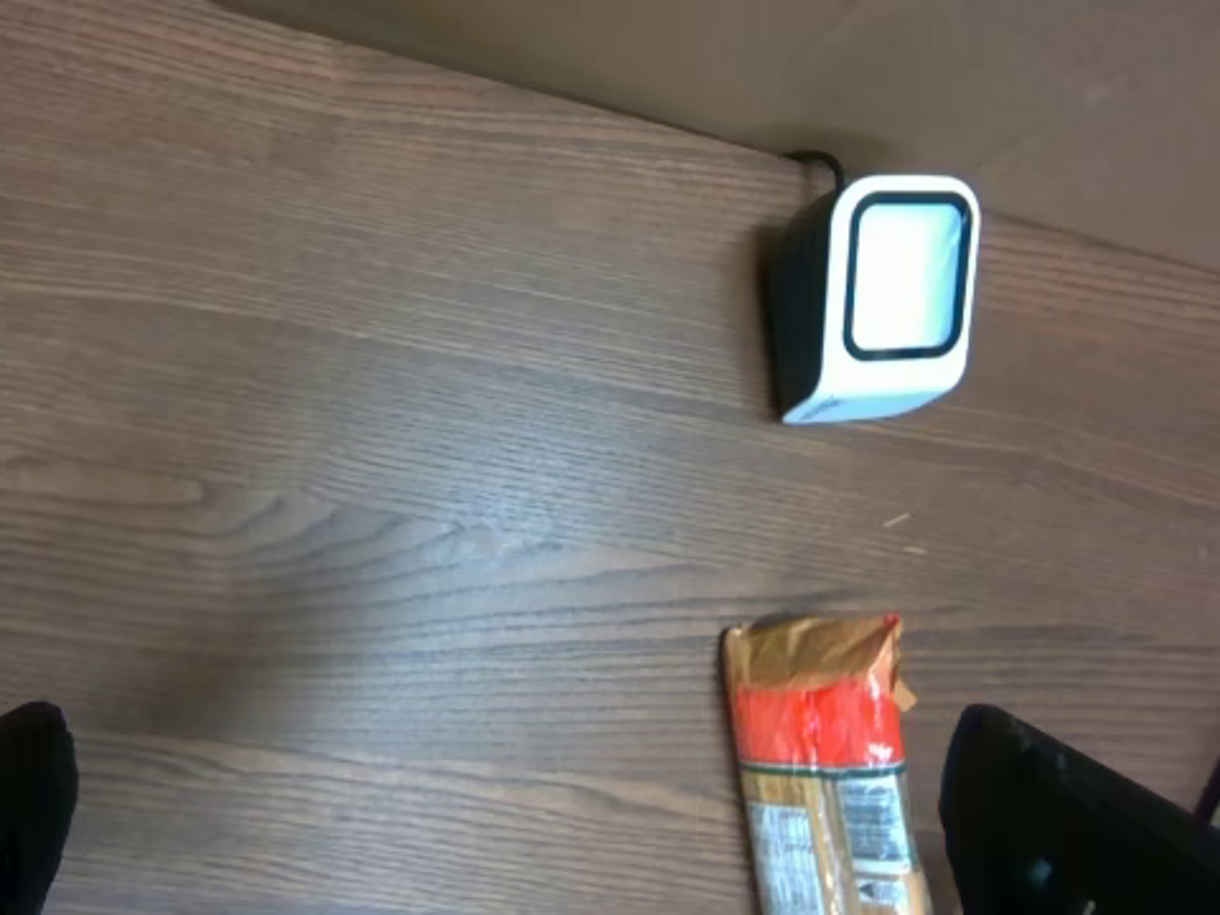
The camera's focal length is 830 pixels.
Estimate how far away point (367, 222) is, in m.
0.450
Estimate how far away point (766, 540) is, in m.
0.475
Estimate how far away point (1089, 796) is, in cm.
6.8
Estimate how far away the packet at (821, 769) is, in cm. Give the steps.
Actual size: about 8.2 cm
Opposite edges: (741, 775), (903, 763)
Size in pixels = sqrt((903 - 741)^2 + (775 - 763)^2) = 162 px
Depth = focal length * actual size / size in pixels = 830 * 8.2 / 162 = 42.0 cm
